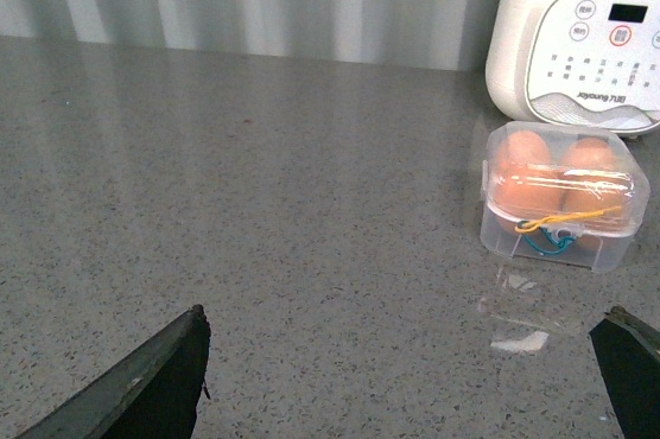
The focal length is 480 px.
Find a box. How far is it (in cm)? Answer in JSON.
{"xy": [565, 196], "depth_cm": 30.0}
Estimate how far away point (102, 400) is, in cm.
7.0
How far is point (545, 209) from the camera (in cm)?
30.2
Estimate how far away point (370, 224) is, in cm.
35.2
